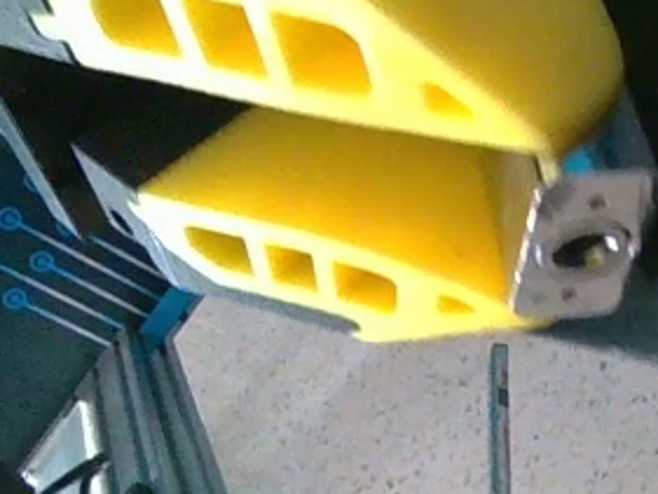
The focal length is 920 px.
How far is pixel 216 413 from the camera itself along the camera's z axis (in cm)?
60.3

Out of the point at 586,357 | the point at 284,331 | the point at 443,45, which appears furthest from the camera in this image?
the point at 284,331

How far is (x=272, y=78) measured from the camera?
0.352 ft

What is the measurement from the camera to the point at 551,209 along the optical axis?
0.102 meters

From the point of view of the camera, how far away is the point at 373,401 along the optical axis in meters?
0.472

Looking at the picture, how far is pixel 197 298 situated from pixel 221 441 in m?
0.220

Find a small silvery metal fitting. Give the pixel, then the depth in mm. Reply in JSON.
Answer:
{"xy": [586, 244], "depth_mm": 105}

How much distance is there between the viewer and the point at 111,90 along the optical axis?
0.487 feet

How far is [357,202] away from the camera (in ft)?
0.424

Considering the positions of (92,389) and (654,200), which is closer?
(654,200)

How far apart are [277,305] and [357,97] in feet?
0.182

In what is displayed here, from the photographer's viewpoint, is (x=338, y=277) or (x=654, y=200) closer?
(x=654, y=200)

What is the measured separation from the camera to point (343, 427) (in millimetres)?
481

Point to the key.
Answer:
(497, 434)

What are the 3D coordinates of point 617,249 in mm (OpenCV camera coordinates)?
(34, 0, 104)

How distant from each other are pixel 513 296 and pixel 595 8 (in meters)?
0.037

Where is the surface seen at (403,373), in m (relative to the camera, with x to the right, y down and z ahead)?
(0.038, 0.063, 0.461)

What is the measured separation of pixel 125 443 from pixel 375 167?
59.8cm

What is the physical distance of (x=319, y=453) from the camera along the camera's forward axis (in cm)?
48.5
